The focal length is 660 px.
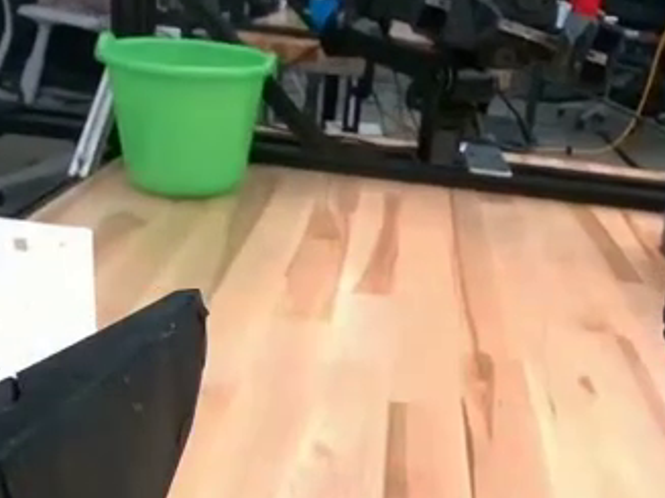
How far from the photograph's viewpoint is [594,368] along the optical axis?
0.44 metres

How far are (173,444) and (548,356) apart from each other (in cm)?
39.0

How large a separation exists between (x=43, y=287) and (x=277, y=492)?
141mm

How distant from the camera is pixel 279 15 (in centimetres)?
198.5

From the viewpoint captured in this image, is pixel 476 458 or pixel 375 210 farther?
pixel 375 210

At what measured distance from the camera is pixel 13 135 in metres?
0.80

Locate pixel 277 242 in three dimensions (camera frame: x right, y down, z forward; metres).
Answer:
(-0.046, -0.006, 0.579)

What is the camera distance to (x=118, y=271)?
510 mm

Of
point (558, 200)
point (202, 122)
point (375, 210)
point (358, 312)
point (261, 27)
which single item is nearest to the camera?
point (358, 312)

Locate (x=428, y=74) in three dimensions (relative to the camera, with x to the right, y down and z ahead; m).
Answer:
(0.106, -0.193, 0.715)

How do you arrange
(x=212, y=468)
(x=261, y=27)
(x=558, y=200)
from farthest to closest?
(x=261, y=27)
(x=558, y=200)
(x=212, y=468)

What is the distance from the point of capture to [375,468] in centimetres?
34.1

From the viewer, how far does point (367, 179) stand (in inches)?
29.65

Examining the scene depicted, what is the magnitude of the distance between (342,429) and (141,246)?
0.26 metres

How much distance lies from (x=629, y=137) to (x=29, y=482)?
187.86 inches

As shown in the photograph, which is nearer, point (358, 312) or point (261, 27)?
point (358, 312)

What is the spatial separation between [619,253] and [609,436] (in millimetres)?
291

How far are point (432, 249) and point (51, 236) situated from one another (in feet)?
1.22

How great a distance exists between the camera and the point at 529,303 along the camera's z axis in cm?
51.4

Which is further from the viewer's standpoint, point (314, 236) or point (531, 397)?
point (314, 236)

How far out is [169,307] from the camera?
9.9 centimetres

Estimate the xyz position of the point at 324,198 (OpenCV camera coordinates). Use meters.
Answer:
(-0.007, -0.054, 0.691)

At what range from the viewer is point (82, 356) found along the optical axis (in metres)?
0.08
